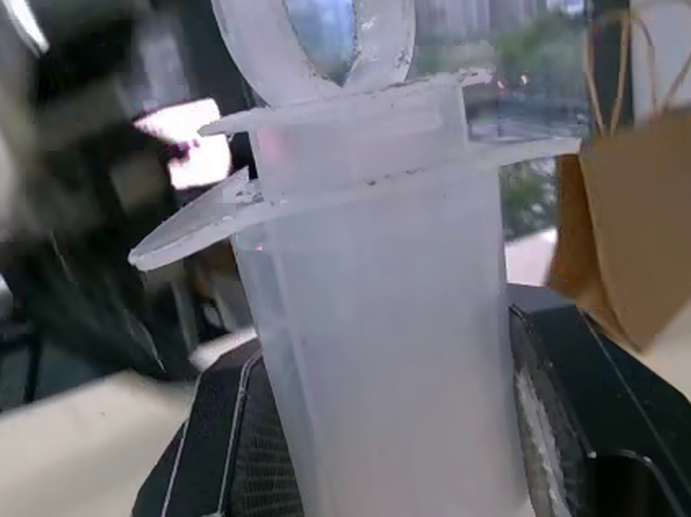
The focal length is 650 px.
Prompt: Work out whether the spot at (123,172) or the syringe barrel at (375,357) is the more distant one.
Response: The spot at (123,172).

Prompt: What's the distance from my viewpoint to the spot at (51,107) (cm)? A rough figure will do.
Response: 19 centimeters.

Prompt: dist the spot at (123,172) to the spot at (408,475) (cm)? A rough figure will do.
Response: 16 centimeters.

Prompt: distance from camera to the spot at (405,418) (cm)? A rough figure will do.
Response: 8 centimeters.

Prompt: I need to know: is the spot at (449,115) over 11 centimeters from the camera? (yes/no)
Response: No.

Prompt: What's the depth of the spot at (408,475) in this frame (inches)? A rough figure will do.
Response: 3 inches.

